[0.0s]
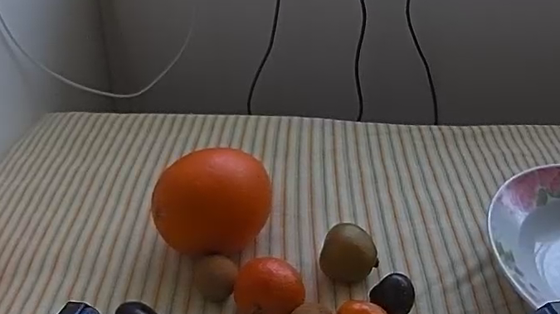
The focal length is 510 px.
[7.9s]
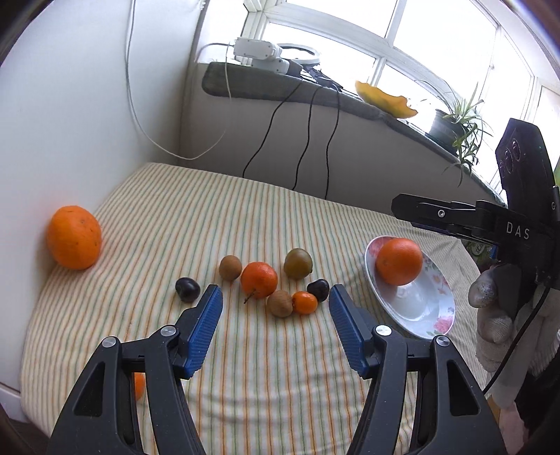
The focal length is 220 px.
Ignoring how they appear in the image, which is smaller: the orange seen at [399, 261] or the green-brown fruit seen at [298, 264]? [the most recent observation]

the green-brown fruit

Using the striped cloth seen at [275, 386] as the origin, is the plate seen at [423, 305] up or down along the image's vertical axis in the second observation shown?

up

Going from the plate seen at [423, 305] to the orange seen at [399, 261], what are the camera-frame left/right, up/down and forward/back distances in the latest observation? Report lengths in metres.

left: 0.066 m, then up: 0.074 m, then back: 0.018 m

